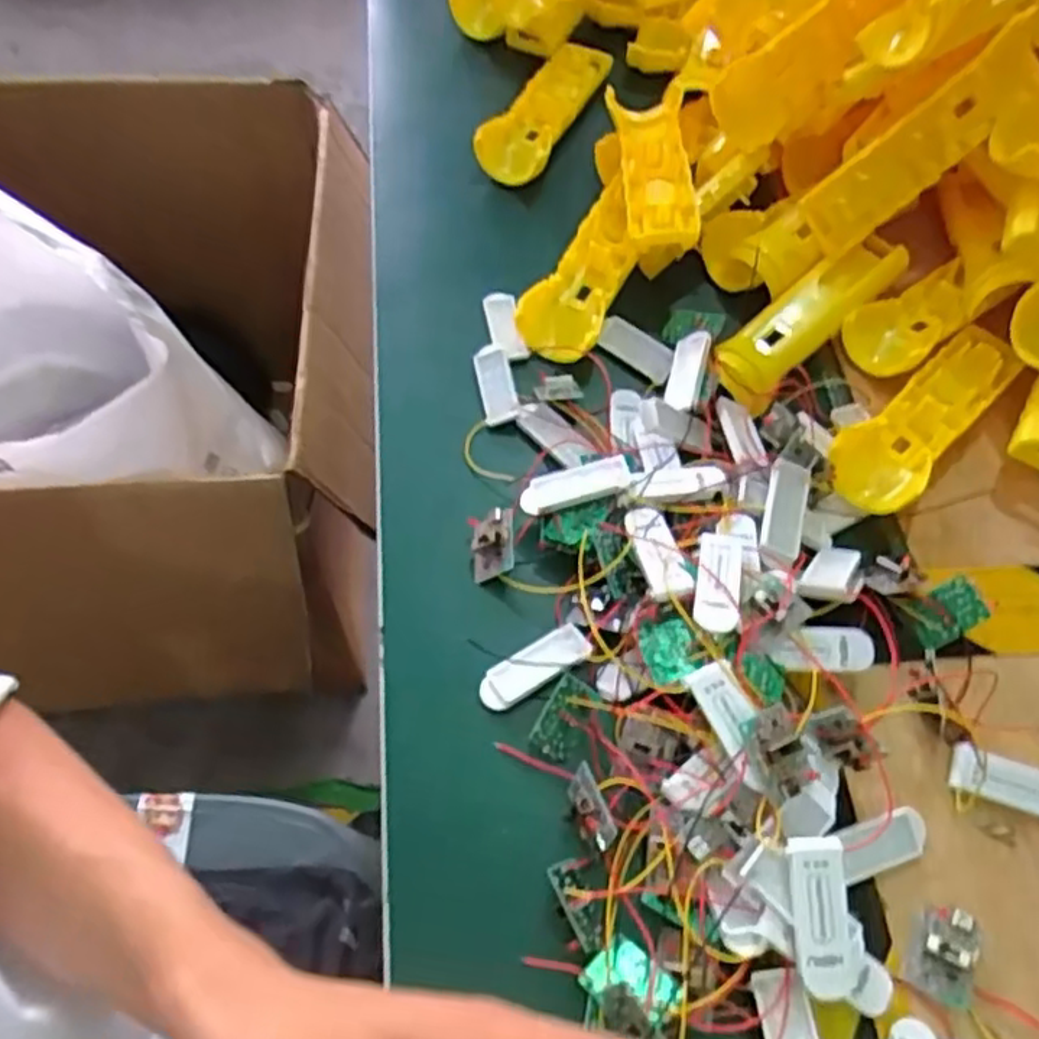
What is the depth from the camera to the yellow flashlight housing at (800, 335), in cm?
52.9
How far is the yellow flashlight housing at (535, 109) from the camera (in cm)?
63.4
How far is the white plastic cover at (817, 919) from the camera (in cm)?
33.4
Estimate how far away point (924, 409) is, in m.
0.479
